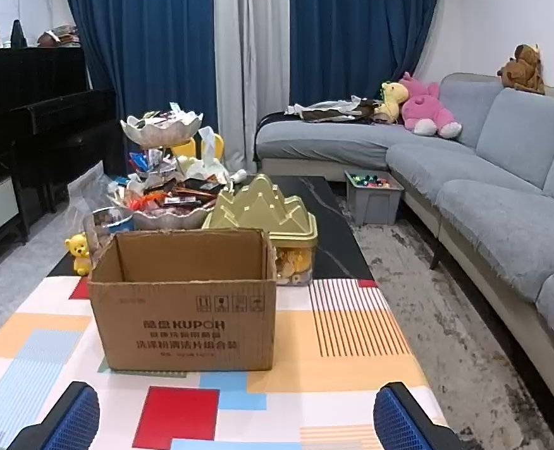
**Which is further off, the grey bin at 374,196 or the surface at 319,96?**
surface at 319,96

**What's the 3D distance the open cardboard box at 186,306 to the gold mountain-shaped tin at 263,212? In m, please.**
0.28

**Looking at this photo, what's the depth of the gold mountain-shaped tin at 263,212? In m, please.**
0.69

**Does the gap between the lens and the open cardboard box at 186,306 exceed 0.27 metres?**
yep

